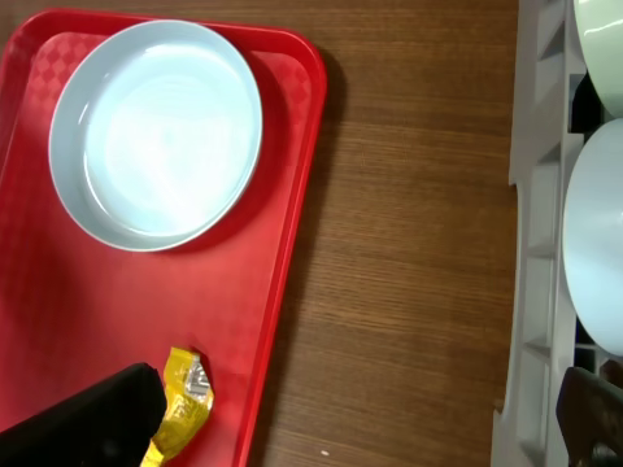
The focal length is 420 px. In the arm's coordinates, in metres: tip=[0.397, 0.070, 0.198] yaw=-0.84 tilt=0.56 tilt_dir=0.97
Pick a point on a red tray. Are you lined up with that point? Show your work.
Red tray: at (68, 309)
Where the gripper would land: (400, 315)
Gap right in the image: about -0.275 m
Gap up in the image: about -0.002 m
Image right, in the arm's axes = (cos(yaw), sin(yaw)) = (cos(-0.84), sin(-0.84)) = (0.667, -0.745)
Image up, in the arm's axes = (-sin(yaw), cos(yaw)) = (0.745, 0.667)
Move = gap right * image right + gap up * image up = -0.275 * (0.667, -0.745) + (-0.002) * (0.745, 0.667) = (-0.185, 0.204) m
Target = tip + move = (0.397, 0.070) + (-0.185, 0.204) = (0.212, 0.274) m
Distance to move = sqrt((-0.185)^2 + 0.204^2) = 0.275 m
Lined up (within 0.02 m)? 0.275 >= 0.02, so no
